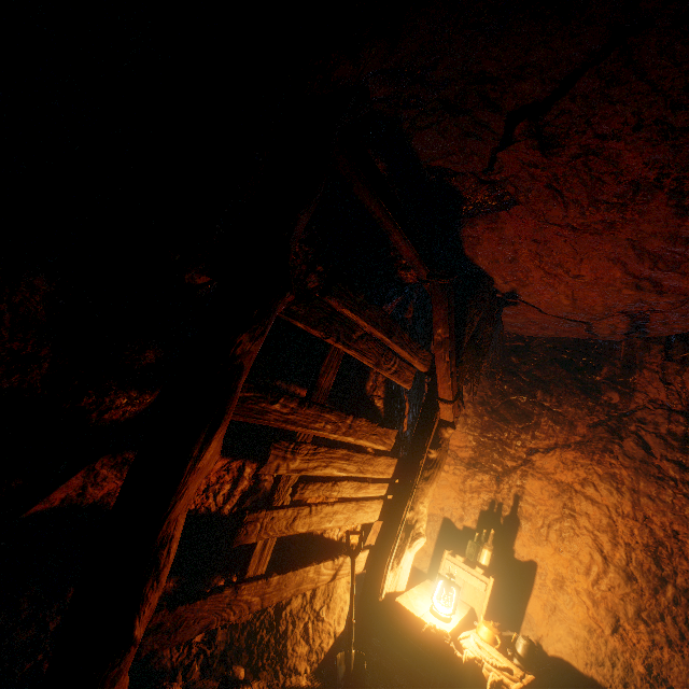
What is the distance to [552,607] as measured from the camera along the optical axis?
14.5 ft

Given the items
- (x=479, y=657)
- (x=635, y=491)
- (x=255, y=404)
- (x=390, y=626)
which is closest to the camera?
(x=255, y=404)

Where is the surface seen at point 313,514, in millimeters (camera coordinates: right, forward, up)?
(-257, 2891, -1423)

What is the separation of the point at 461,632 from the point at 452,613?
66 cm

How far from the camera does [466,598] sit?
14.3ft

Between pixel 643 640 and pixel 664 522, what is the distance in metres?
1.30

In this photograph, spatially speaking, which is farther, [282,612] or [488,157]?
[282,612]

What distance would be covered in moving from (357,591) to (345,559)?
2.14m

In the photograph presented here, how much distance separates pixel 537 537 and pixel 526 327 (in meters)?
3.06

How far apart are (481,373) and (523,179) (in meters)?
2.73

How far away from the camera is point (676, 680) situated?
3674 millimetres

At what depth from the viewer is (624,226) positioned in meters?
2.71

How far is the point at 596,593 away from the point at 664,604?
0.64 metres

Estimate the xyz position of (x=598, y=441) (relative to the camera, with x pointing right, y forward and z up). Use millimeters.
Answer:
(3453, 4691, -1327)

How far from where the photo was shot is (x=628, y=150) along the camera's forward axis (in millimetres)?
2098

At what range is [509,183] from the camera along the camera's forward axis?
277 centimetres

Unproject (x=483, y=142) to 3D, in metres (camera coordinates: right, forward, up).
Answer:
(1.02, 2.53, 1.48)

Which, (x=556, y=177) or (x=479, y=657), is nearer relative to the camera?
(x=556, y=177)

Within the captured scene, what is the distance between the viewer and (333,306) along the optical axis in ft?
8.64

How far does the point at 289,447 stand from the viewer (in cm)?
250

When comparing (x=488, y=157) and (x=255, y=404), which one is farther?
(x=488, y=157)

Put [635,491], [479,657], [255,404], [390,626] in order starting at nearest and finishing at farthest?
[255,404], [479,657], [390,626], [635,491]

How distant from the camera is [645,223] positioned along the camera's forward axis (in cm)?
259
